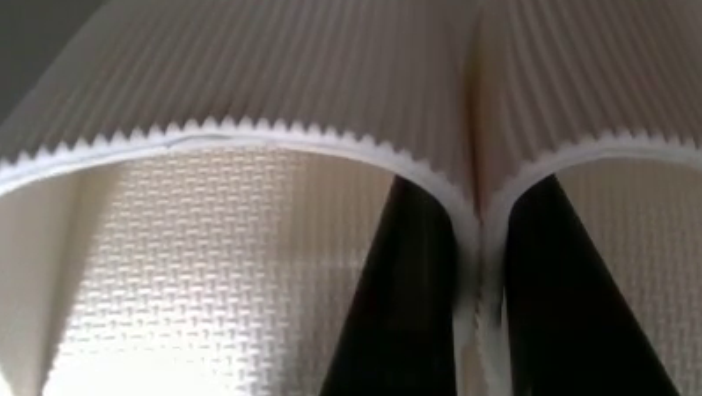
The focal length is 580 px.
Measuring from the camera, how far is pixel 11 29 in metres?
0.24

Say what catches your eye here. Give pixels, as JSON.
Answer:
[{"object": "white slippers", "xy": [222, 94]}]

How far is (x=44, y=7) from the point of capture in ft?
0.81

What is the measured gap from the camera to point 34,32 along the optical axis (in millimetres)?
240

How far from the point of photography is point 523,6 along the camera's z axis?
0.428 feet
